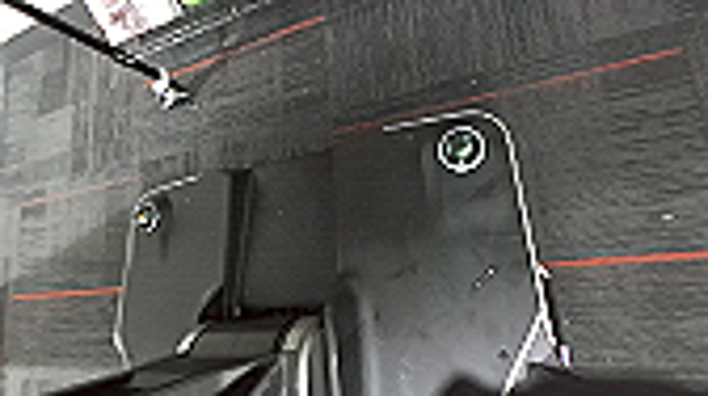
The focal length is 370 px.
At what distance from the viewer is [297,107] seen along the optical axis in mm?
890

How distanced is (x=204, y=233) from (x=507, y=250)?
0.45m

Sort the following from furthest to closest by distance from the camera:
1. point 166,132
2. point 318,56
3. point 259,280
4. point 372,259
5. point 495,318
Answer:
1. point 166,132
2. point 318,56
3. point 259,280
4. point 372,259
5. point 495,318

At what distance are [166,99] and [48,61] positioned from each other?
2.567 ft

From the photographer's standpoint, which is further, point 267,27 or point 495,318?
point 267,27

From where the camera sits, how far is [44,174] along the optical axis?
4.226 ft

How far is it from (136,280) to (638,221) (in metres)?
0.84

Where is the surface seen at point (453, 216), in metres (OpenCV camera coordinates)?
(0.127, 0.018, 0.427)

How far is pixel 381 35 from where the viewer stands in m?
0.82

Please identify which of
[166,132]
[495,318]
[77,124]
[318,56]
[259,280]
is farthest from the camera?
[77,124]

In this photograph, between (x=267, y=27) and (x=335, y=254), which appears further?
(x=267, y=27)

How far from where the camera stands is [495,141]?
42.6 cm

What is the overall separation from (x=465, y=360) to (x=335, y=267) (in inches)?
7.88

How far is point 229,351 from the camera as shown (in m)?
0.41

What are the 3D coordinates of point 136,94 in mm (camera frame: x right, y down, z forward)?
(-644, -332, 1141)

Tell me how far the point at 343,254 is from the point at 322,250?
0.193ft

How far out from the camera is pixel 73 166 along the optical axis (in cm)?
122.4

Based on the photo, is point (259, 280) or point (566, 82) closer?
point (259, 280)

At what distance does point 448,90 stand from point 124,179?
964 mm

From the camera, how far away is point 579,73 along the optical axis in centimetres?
65.1

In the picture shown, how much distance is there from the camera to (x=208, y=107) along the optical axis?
3.307 feet

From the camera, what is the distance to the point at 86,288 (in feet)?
3.65

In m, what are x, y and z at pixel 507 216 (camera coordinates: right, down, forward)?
(0.179, 0.017, 0.402)
